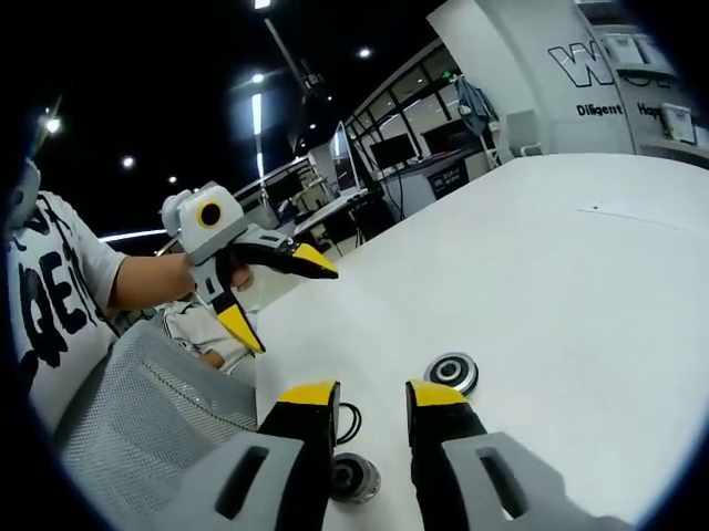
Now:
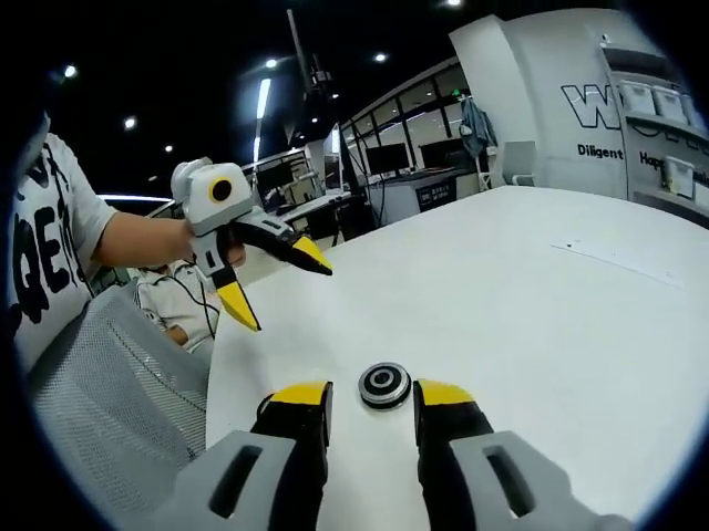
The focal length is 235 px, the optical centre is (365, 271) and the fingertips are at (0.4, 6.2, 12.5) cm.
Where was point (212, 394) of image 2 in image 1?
[259, 413]
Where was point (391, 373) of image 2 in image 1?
[458, 363]
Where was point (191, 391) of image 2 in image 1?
[236, 413]
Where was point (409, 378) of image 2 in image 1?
[476, 368]
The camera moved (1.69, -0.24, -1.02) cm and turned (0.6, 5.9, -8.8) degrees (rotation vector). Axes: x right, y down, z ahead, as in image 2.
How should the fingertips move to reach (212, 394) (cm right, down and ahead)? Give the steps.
Match in image 1: (259, 413)
Lens distortion: too large to triangulate
Estimated depth ≈ 21.6 cm
Right of the camera ≈ -19.0 cm
Down from the camera ≈ 15.2 cm
Offset = (right, down, depth) - fingertips = (-19.0, 15.2, 21.6) - (0.4, 6.2, 12.5) = (-19.4, 9.0, 9.1) cm
Between the fingers? no
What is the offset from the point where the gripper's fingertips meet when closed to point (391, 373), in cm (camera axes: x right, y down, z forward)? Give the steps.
Match in image 1: (458, 363)
Lens distortion: too large to triangulate
Estimated depth ≈ 18.0 cm
Right of the camera ≈ 2.2 cm
Down from the camera ≈ 8.4 cm
Offset = (right, down, depth) - fingertips = (2.2, 8.4, 18.0) - (0.4, 6.2, 12.5) = (1.8, 2.2, 5.5) cm
Between the fingers? no
